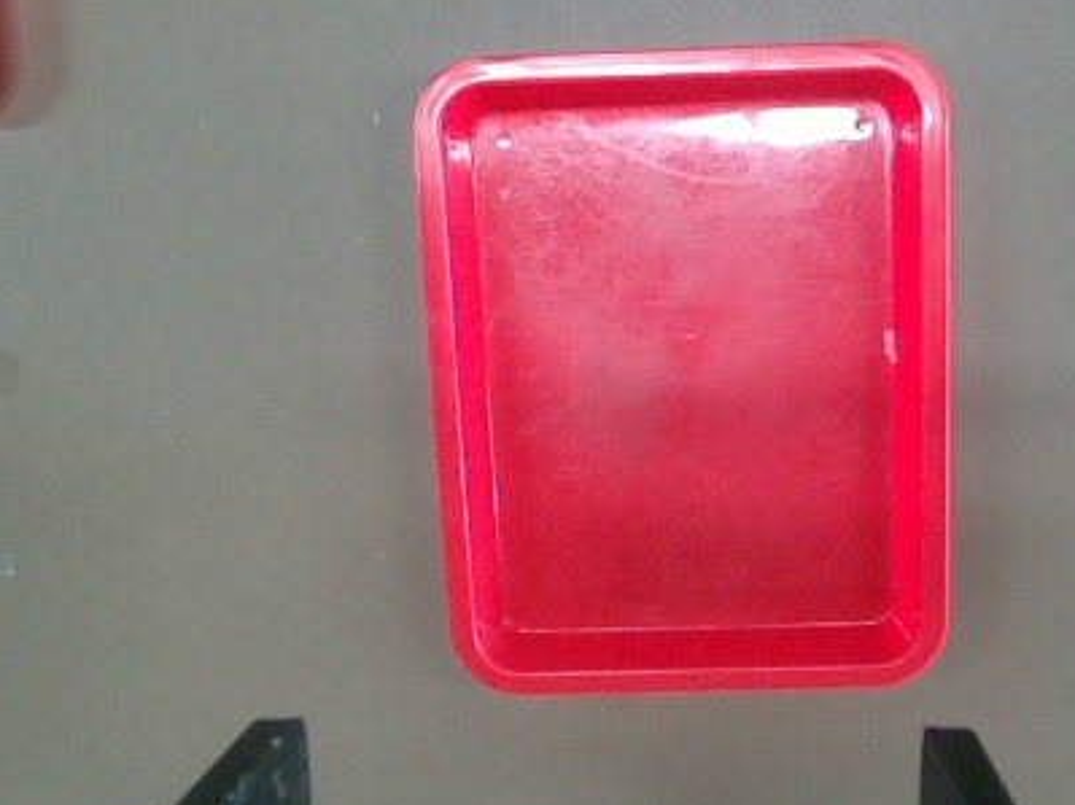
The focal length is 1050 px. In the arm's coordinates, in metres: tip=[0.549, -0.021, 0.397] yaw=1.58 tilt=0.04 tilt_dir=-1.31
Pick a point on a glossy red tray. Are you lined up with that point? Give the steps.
Glossy red tray: at (685, 152)
Where the gripper would land: (692, 387)
Error right in the picture ≈ -0.002 m
Error up in the picture ≈ 0.125 m
Picture right, in the arm's axes = (cos(yaw), sin(yaw)) = (cos(1.58), sin(1.58)) = (-0.009, 1.000)
Picture up, in the arm's axes = (-sin(yaw), cos(yaw)) = (-1.000, -0.009)
Move = error right × picture right + error up × picture up = -0.002 × (-0.009, 1.000) + 0.125 × (-1.000, -0.009) = (-0.125, -0.003) m
Target = tip + move = (0.549, -0.021) + (-0.125, -0.003) = (0.424, -0.024) m
Length of the move = √((-0.125)² + (-0.003)²) = 0.125 m
Lined up (within 0.02 m)? 0.125 ≥ 0.02, so no
